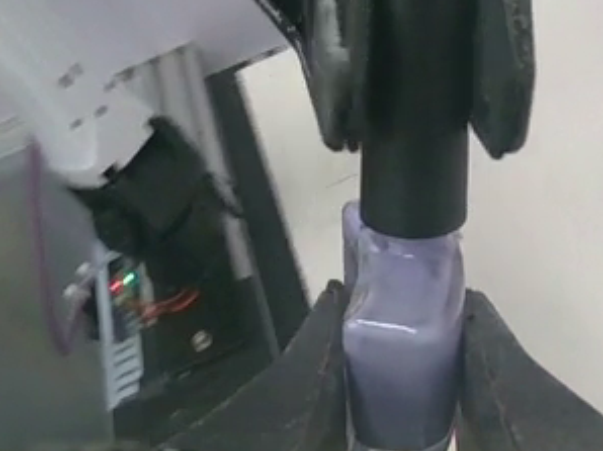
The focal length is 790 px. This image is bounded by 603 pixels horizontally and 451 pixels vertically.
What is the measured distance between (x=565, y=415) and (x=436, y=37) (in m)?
0.052

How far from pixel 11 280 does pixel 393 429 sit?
682mm

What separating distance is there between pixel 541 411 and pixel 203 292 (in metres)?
0.561

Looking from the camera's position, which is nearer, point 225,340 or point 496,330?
point 496,330

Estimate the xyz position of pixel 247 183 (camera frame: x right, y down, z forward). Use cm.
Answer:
(-4.6, -3.8, 72.4)

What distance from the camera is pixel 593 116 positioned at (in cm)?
63.0

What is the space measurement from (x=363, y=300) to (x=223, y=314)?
1.665 feet

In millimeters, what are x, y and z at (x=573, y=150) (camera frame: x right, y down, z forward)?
(220, -60, 614)

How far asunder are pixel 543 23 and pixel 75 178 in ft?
1.472

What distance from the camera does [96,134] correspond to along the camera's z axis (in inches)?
20.81

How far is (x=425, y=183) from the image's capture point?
113 millimetres

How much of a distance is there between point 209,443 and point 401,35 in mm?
58

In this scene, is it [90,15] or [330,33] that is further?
[90,15]

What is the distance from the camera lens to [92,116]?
526 mm

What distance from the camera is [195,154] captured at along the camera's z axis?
597mm

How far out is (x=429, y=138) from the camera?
0.110m

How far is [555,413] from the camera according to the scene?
86 mm

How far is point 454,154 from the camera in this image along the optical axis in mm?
112

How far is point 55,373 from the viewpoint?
65.5cm

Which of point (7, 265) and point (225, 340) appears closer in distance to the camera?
point (225, 340)

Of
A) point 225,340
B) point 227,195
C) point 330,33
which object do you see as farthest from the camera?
point 227,195

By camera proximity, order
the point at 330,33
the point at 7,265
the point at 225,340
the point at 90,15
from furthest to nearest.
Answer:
the point at 90,15
the point at 7,265
the point at 225,340
the point at 330,33

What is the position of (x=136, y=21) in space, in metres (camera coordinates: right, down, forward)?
(-0.172, -0.217, 0.868)
